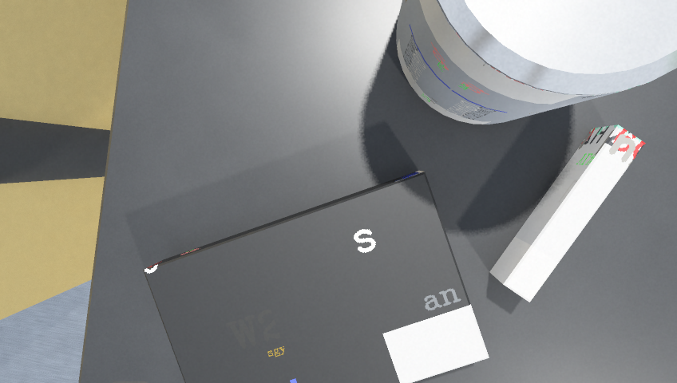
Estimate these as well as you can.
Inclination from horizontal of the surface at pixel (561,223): 0°
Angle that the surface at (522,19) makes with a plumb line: 90°
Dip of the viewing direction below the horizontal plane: 86°
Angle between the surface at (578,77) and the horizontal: 44°
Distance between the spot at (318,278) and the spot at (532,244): 8 centimetres
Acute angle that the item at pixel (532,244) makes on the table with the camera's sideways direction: 56°
